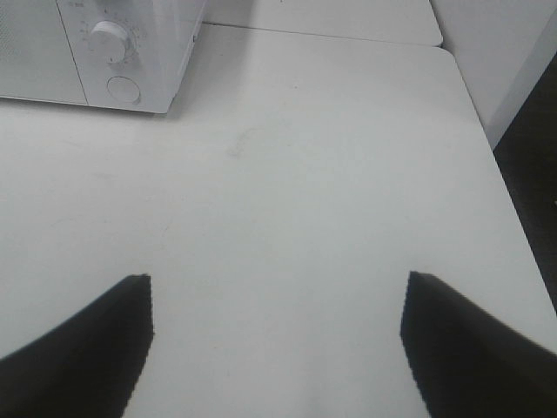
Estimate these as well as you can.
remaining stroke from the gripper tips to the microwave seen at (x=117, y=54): 13.7 inches
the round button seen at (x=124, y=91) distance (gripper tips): 16.5 inches
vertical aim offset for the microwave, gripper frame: 1.8 inches up
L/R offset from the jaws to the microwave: 5.9 inches to the left
